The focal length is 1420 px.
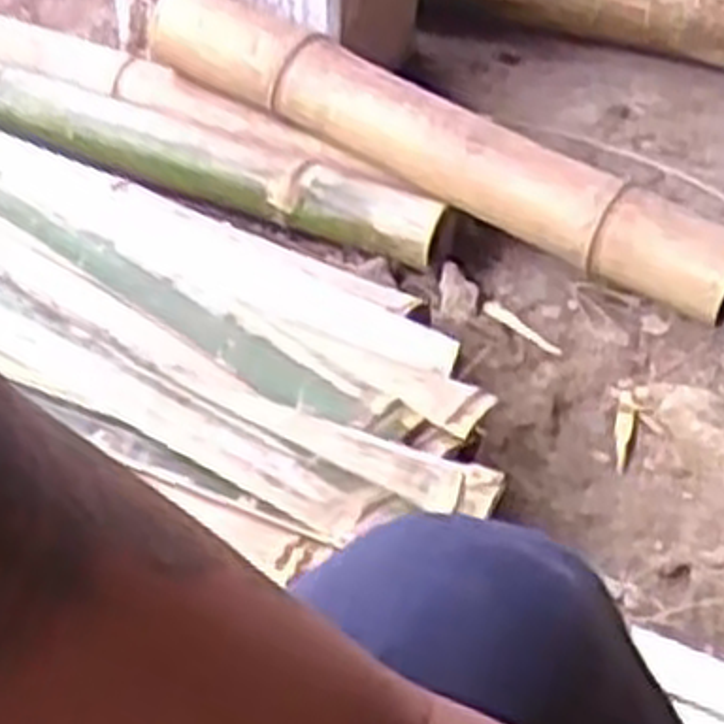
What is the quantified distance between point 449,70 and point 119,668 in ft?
4.629

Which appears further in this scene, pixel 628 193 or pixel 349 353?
pixel 628 193

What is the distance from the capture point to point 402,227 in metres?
1.232

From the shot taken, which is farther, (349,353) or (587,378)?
(587,378)

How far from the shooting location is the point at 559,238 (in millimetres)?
1161

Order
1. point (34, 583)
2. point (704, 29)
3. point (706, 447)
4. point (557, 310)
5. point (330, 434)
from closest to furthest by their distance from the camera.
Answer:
point (34, 583) < point (330, 434) < point (706, 447) < point (557, 310) < point (704, 29)

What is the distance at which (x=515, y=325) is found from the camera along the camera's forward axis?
3.919 ft

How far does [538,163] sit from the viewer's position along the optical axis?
1147 mm

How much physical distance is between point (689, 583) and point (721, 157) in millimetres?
605

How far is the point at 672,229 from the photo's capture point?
3.627 ft

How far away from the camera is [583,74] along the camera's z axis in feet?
4.994

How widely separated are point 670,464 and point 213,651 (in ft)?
2.734

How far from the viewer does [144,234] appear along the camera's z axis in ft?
3.668

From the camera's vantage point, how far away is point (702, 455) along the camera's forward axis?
1073 millimetres

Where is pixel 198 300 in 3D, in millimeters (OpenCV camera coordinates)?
(-116, -44, 1029)

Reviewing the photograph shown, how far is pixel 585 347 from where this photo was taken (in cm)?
115.8

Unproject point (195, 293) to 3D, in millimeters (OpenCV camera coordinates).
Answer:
(-119, -50, 1035)

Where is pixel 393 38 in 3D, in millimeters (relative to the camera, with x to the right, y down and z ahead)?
(35, -362, 1588)

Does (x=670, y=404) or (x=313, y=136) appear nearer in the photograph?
(x=670, y=404)

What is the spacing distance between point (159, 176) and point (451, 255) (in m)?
0.287

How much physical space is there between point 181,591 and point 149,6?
1224mm

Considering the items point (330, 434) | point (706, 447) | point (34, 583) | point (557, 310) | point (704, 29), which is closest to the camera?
point (34, 583)

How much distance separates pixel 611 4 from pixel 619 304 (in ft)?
1.682
